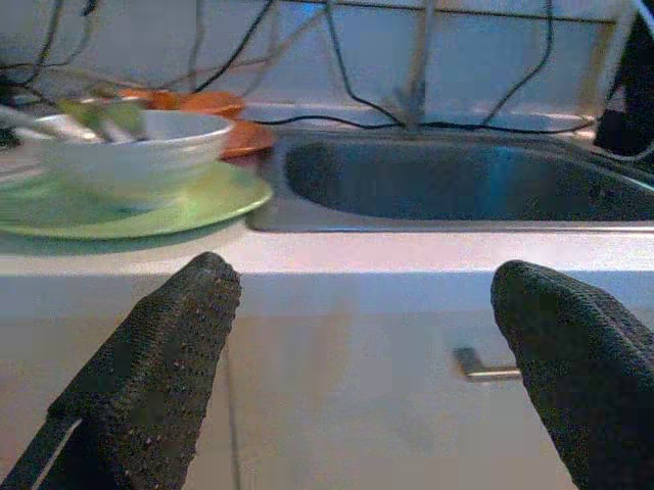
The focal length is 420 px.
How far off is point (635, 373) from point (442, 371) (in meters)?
0.293

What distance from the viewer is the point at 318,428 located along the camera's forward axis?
1.176 feet

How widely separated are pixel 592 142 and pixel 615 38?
17.8 centimetres

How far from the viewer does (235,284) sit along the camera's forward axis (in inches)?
4.05

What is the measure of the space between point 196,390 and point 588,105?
0.932 m

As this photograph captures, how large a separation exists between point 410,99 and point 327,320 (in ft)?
1.830

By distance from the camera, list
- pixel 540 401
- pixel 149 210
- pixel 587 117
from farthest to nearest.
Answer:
pixel 587 117
pixel 149 210
pixel 540 401

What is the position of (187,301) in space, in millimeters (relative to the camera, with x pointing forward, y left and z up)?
(77, 27, -11)

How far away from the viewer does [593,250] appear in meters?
0.326

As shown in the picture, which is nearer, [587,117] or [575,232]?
[575,232]

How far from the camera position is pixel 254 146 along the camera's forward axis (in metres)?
0.536

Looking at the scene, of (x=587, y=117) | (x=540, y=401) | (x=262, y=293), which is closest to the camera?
(x=540, y=401)

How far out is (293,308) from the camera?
28.6cm

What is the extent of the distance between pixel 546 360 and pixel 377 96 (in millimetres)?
712

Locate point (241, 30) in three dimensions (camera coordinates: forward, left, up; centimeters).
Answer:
(65.3, 14.1, 34.0)

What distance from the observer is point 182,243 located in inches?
11.75

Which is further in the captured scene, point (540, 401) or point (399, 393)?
point (399, 393)

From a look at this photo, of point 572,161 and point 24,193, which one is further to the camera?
point 572,161

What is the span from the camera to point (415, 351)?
321 millimetres

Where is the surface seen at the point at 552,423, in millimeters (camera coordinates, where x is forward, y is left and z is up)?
(79, -43, -35)

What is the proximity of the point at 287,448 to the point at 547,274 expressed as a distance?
34.7 cm

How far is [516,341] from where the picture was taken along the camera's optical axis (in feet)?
0.304

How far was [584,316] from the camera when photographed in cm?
6.9
